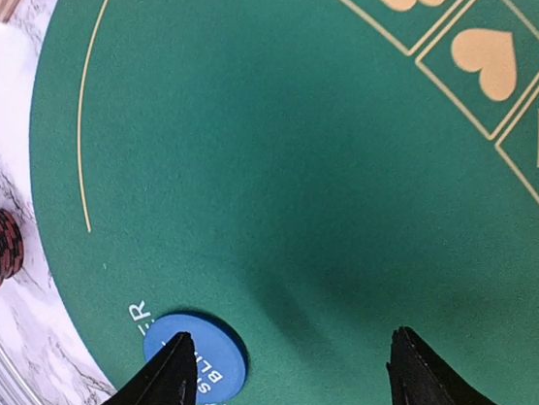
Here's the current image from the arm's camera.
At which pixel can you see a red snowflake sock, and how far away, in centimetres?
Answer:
I can't tell, because I don't see any red snowflake sock.
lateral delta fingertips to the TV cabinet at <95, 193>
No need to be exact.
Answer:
I can't spot any TV cabinet.
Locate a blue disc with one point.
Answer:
<221, 353>
